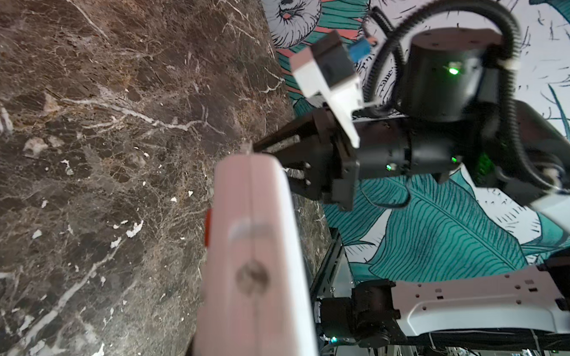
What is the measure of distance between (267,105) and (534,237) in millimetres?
637

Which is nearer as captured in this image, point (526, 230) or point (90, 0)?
point (90, 0)

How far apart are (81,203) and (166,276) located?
106 millimetres

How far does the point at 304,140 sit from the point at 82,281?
216mm

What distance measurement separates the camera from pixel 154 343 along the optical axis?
24.9 cm

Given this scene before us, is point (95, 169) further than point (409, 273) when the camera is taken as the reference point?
No

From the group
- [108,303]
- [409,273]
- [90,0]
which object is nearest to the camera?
[108,303]

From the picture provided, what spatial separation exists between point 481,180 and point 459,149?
3.0 cm

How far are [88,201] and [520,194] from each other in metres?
0.36

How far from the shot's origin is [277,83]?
0.68 meters

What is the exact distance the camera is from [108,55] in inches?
10.16

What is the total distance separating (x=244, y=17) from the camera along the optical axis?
587 millimetres

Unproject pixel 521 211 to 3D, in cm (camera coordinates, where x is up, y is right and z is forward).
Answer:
(-6.4, 50.4, 70.6)

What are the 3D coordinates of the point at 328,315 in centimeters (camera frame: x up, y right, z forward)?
(-22.8, 7.2, 54.4)

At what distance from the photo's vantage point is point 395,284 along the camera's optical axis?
0.50 m

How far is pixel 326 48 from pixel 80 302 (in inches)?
10.12

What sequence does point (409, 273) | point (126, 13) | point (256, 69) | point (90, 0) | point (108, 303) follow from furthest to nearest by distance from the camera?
point (409, 273) > point (256, 69) > point (126, 13) > point (90, 0) > point (108, 303)

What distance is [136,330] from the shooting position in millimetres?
235

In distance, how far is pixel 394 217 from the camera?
0.80 metres

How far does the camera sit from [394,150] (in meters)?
0.29

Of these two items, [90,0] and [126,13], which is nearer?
[90,0]

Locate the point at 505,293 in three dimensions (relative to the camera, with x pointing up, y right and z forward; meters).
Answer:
(-0.140, 0.286, 0.434)

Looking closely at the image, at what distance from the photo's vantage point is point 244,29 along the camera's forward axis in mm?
573
